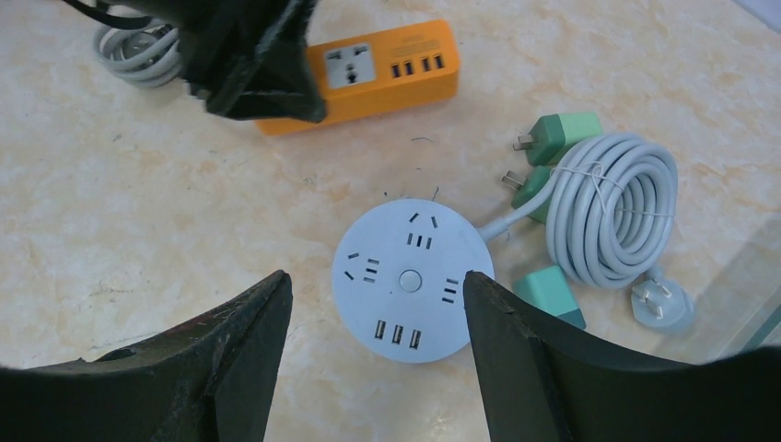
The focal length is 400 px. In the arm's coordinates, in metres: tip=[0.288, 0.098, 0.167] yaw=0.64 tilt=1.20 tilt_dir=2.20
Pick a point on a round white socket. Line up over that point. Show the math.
Round white socket: pixel (411, 249)
Spot straight below the gripper: (376, 315)
Error right in the image ≈ 0.022 m
Error up in the image ≈ 0.041 m
Image right, in the arm's axes = (cos(yaw), sin(yaw)) = (cos(0.64), sin(0.64)) = (0.802, 0.597)
Image up, in the arm's axes = (-sin(yaw), cos(yaw)) = (-0.597, 0.802)
Move = error right × image right + error up × image up = 0.022 × (0.802, 0.597) + 0.041 × (-0.597, 0.802) = (-0.007, 0.046) m
Goal = tip + move = (0.288, 0.098) + (-0.007, 0.046) = (0.281, 0.144) m
Length of the move = √((-0.007)² + 0.046²) = 0.047 m
Already lined up (within 0.02 m)? 0.047 ≥ 0.02, so no
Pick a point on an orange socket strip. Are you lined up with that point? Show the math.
Orange socket strip: pixel (386, 71)
Spot straight below the gripper: (376, 315)
Error right in the image ≈ 0.005 m
Error up in the image ≈ 0.164 m
Image right, in the arm's axes = (cos(yaw), sin(yaw)) = (cos(0.64), sin(0.64)) = (0.802, 0.597)
Image up, in the arm's axes = (-sin(yaw), cos(yaw)) = (-0.597, 0.802)
Move = error right × image right + error up × image up = 0.005 × (0.802, 0.597) + 0.164 × (-0.597, 0.802) = (-0.094, 0.135) m
Goal = tip + move = (0.288, 0.098) + (-0.094, 0.135) = (0.194, 0.233) m
Length of the move = √((-0.094)² + 0.135²) = 0.165 m
Lined up (within 0.02 m)? 0.165 ≥ 0.02, so no
